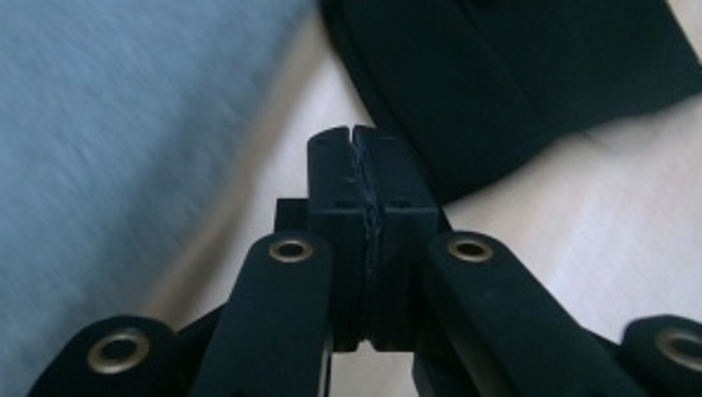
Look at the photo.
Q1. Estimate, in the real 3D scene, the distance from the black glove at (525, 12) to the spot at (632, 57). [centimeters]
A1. My estimate is 3.2 centimeters.

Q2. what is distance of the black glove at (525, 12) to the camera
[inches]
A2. It's roughly 6.0 inches from the lens.

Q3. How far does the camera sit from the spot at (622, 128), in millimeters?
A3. About 159 millimeters.

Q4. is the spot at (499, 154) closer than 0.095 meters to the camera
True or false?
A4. false

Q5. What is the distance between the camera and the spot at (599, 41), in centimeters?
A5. About 15.0 centimeters.

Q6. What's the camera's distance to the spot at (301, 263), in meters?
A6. Approximately 0.074 meters.

